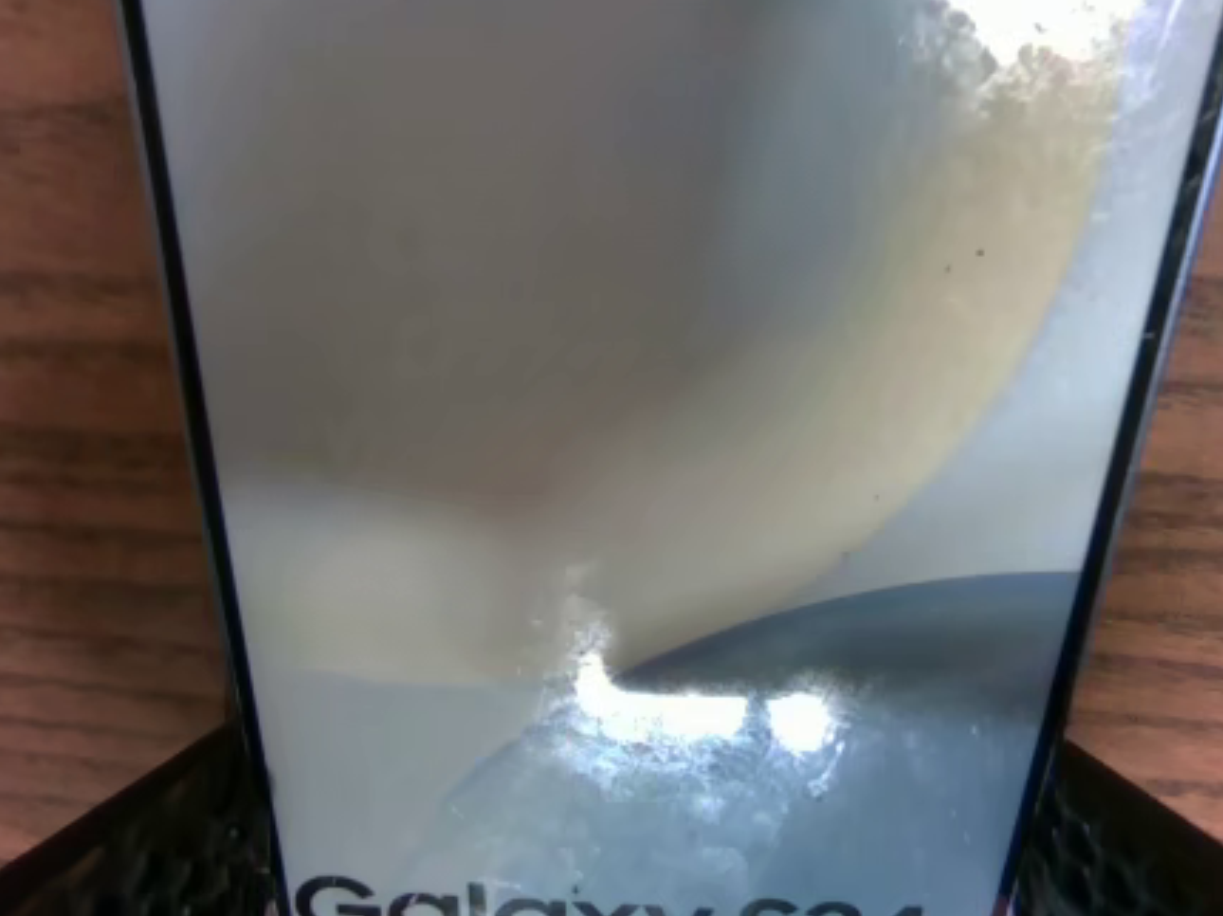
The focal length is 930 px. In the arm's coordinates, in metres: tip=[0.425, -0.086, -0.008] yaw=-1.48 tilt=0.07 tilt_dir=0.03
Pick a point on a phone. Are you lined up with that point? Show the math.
Phone: at (678, 231)
Spot straight below the gripper: (650, 778)
Gap right in the picture ≈ 0.001 m
Gap up in the picture ≈ 0.057 m
Picture right, in the arm's axes = (cos(yaw), sin(yaw)) = (cos(-1.48), sin(-1.48)) = (0.091, -0.996)
Picture up, in the arm's axes = (-sin(yaw), cos(yaw)) = (0.996, 0.091)
Move = gap right × picture right + gap up × picture up = 0.001 × (0.091, -0.996) + 0.057 × (0.996, 0.091) = (0.057, 0.004) m
Goal = tip + move = (0.425, -0.086) + (0.057, 0.004) = (0.482, -0.082) m
Length of the move = √(0.057² + 0.004²) = 0.057 m
Lined up (within 0.02 m)? 0.057 ≥ 0.02, so no
